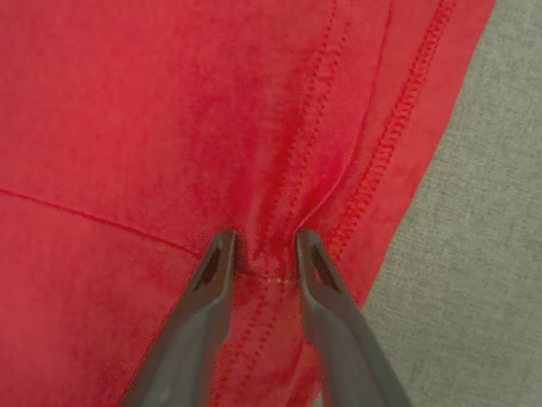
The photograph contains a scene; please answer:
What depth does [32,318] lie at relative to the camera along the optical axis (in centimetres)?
9.8

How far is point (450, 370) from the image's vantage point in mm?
106

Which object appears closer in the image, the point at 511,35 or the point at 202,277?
the point at 202,277

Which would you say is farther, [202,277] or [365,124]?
[365,124]

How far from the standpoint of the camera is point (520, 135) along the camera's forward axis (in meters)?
0.109

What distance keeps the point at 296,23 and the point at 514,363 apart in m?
0.122

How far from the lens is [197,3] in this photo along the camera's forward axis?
0.101m

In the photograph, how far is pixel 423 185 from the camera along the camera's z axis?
0.105 meters

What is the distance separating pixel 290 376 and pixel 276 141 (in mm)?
65

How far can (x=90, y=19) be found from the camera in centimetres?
10.1

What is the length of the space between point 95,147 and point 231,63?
4.5 centimetres

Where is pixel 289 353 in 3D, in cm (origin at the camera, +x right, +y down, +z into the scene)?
(0.5, 4.1, 9.8)

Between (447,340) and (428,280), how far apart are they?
1.9 cm

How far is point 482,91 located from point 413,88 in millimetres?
26

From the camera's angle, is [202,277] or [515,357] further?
[515,357]

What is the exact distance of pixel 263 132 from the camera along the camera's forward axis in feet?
0.324

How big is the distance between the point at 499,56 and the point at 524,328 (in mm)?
86

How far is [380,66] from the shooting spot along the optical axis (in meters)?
0.100

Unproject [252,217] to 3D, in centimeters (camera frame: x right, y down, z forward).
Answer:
(-0.5, 0.4, 9.8)

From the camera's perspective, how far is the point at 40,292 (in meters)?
0.098

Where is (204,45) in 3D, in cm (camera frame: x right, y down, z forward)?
(-1.9, -4.5, 10.1)
